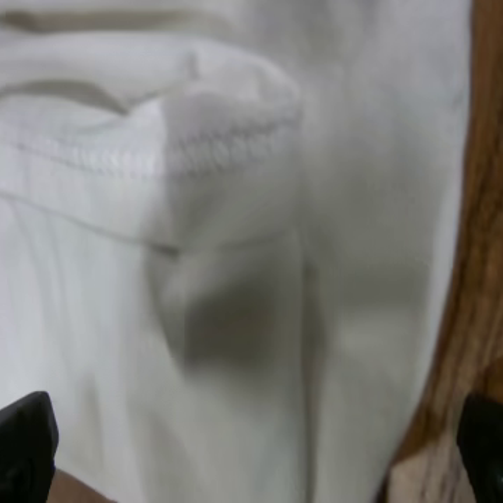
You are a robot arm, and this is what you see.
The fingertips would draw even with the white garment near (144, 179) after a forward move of 0.8 inches.
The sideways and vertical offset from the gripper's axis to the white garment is 1.0 inches to the left and 1.8 inches up.
